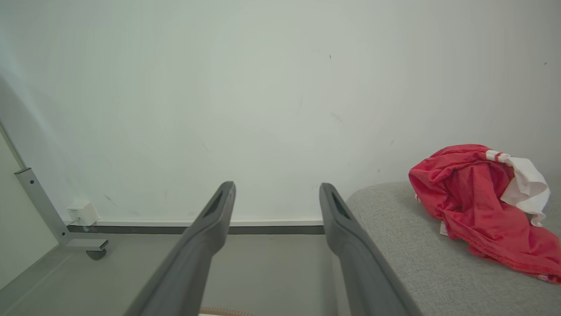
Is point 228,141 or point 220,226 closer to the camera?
point 220,226

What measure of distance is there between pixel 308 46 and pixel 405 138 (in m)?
0.378

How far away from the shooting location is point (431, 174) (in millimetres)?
290

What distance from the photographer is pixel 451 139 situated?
603 millimetres

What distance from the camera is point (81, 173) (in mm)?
814

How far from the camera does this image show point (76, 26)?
582mm

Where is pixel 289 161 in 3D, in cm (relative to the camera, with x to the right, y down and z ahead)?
(3.6, -4.6, 69.6)

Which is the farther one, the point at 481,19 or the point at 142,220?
the point at 142,220

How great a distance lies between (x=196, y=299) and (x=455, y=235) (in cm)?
32.4

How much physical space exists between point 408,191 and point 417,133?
0.311m

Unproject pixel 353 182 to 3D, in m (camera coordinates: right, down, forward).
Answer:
(0.249, 0.022, 0.704)

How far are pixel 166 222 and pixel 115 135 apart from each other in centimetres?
37.5

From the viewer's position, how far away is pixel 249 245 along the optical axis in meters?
0.800

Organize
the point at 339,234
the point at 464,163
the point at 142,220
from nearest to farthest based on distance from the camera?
the point at 339,234, the point at 464,163, the point at 142,220

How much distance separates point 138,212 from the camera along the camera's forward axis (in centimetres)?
86.9

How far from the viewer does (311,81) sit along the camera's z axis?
22.90 inches

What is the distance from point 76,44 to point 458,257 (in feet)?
3.364

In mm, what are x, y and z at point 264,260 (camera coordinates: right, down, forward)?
(-45, 291, 733)

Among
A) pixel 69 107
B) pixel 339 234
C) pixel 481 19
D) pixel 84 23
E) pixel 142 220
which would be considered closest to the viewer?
pixel 339 234

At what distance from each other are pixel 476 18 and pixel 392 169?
42.2cm

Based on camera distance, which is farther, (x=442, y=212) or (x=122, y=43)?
(x=122, y=43)

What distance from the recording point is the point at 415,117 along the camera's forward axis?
1.935 ft

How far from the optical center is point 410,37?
20.01 inches
